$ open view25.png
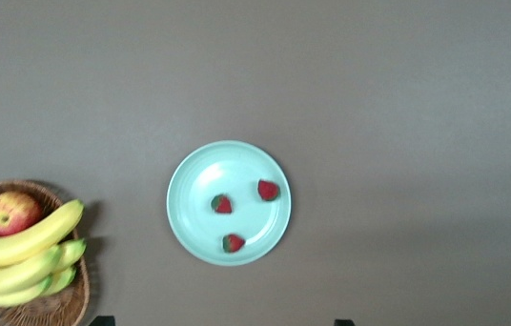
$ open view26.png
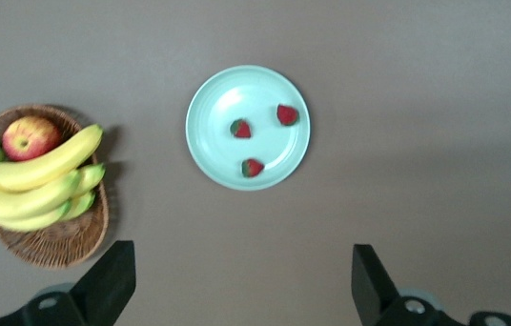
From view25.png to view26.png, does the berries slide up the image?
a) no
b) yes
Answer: b
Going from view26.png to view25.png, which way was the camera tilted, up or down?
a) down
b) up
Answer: b
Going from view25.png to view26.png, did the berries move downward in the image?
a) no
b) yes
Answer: a
